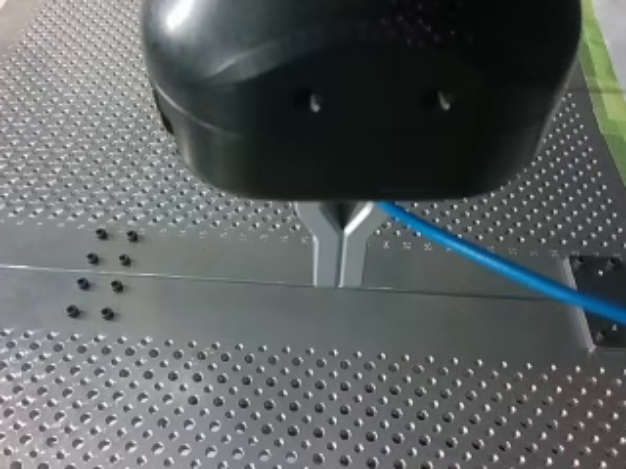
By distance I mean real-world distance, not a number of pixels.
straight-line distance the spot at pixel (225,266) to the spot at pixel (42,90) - 0.36 meters
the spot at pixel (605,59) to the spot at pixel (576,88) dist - 0.09 meters
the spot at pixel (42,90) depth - 0.72 meters
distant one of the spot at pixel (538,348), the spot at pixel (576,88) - The spot at pixel (576,88)
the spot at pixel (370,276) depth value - 0.55 meters
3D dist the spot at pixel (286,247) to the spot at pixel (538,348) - 0.24 meters
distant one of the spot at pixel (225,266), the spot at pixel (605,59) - The spot at pixel (605,59)
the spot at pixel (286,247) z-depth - 0.57 meters
